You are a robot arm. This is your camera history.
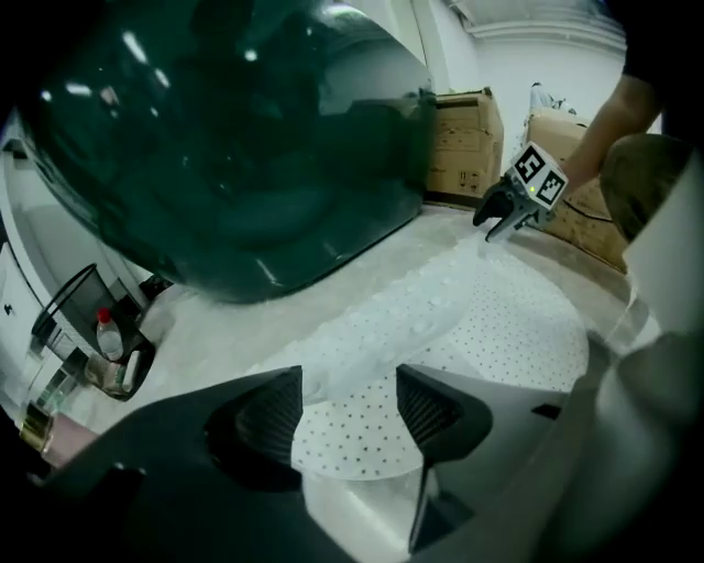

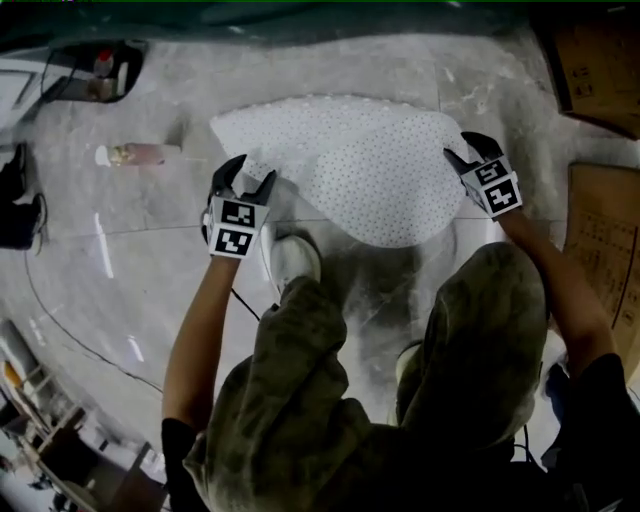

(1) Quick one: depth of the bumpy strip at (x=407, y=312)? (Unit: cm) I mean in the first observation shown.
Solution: Approximately 26.2 cm
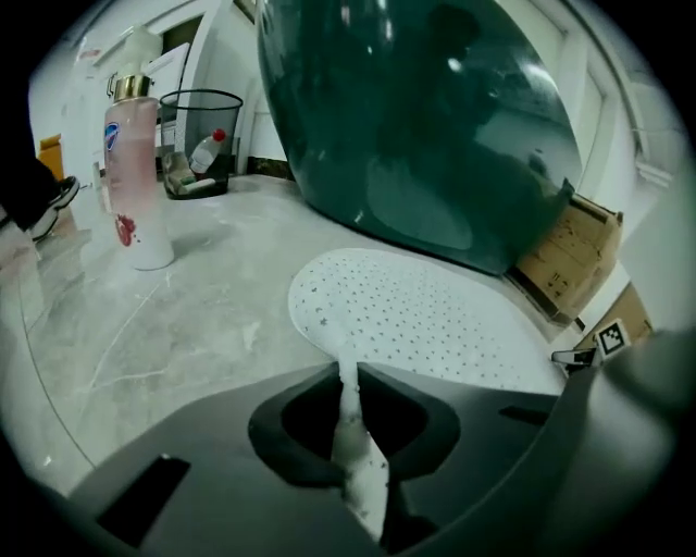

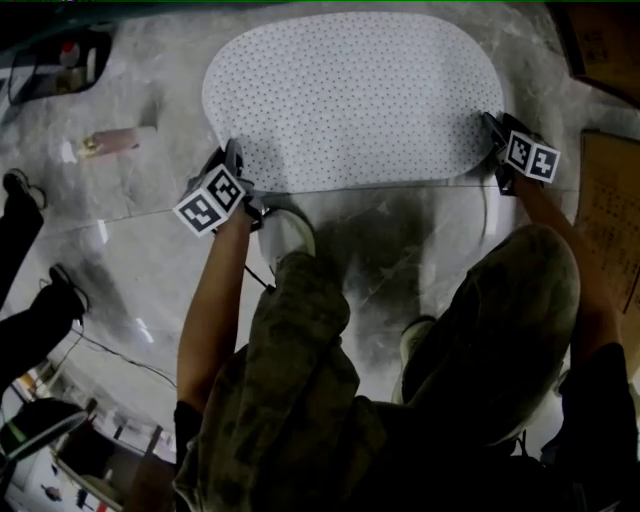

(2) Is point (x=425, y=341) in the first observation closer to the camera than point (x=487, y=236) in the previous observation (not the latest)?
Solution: Yes
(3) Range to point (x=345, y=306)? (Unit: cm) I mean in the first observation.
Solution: Approximately 29.7 cm
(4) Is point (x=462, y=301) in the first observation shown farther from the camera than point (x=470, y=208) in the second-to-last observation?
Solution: No
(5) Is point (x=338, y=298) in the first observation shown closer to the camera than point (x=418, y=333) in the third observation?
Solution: No
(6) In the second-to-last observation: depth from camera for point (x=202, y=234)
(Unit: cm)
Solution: Approximately 20.5 cm
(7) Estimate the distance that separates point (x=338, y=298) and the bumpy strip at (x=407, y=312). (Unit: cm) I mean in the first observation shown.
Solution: Approximately 13.2 cm
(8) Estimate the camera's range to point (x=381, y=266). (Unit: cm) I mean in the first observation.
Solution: Approximately 38.3 cm
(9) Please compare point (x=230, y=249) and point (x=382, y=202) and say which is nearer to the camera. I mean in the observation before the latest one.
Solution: Point (x=230, y=249)
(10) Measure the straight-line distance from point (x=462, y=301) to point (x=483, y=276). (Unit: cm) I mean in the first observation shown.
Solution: Approximately 9.7 cm
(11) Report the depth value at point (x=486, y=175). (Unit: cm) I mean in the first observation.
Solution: Approximately 53.3 cm
